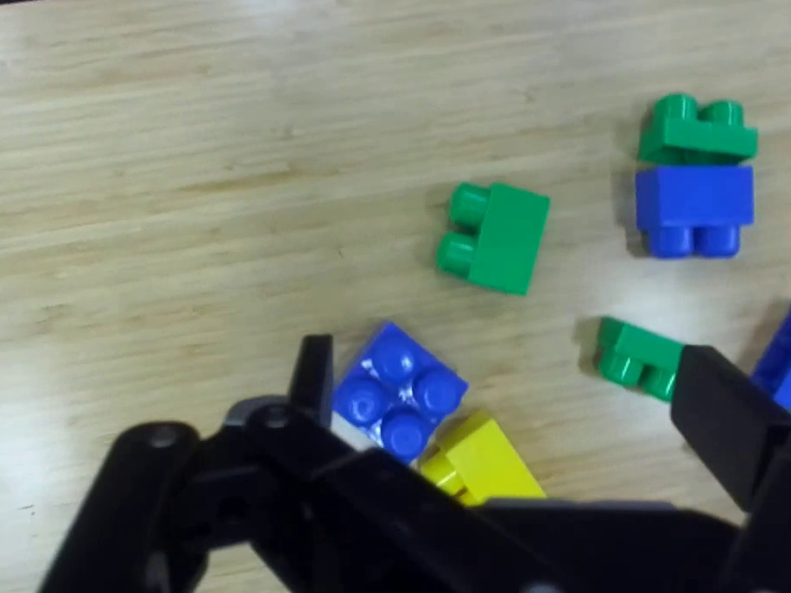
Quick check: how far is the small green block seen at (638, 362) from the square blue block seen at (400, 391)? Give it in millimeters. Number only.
154

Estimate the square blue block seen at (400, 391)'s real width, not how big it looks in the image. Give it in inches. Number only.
2.4

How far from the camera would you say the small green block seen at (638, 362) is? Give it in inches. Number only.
15.7

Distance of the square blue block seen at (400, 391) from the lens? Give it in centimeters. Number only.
37.2

